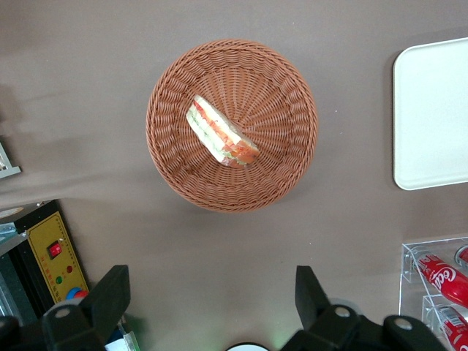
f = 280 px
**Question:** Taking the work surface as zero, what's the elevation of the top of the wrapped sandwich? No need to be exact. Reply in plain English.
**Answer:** Measured up from the work surface, the highest point of the wrapped sandwich is at 13 centimetres.

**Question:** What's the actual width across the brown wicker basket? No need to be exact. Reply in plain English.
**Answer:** The true width of the brown wicker basket is 29 centimetres.

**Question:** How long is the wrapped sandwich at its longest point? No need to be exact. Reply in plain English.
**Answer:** The physical length of the wrapped sandwich comes to roughly 14 centimetres.

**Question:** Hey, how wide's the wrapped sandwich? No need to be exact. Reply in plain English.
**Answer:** The wrapped sandwich is approximately 6 centimetres in width.

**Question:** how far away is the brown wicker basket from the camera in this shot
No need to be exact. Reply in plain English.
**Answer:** The depth of the brown wicker basket is 51 centimetres.

